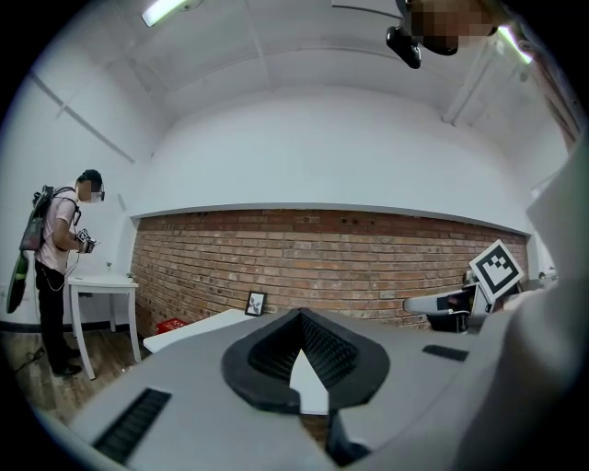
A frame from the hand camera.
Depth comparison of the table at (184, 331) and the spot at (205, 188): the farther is the spot at (205, 188).
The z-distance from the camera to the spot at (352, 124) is 35.0 inches.
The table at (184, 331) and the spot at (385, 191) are 48.1 inches apart.
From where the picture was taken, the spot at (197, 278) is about 35.2 inches away.
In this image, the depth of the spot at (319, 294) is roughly 30.5 inches.
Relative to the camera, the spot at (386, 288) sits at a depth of 28.7 inches.
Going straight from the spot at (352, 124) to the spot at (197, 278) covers 67.0 inches.
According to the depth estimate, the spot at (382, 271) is 29.8 inches from the camera.
